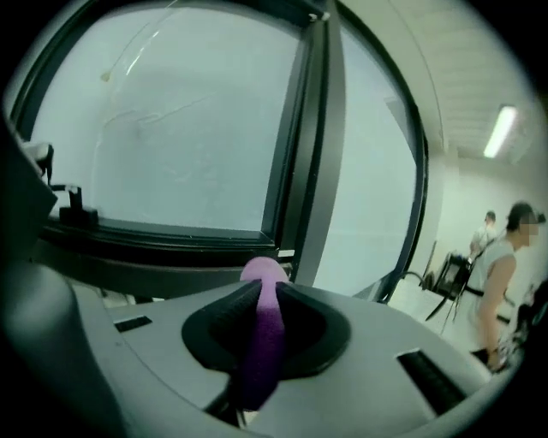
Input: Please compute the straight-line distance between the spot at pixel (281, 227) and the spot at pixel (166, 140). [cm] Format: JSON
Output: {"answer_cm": 26.9}
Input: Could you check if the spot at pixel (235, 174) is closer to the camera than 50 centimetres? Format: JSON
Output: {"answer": true}
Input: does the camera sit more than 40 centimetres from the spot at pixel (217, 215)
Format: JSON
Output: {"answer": false}
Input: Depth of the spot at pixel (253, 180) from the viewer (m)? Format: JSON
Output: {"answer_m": 0.264}
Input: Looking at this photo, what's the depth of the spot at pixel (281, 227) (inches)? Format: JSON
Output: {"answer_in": 8.6}
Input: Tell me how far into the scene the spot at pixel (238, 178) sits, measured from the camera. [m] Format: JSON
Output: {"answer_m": 0.251}
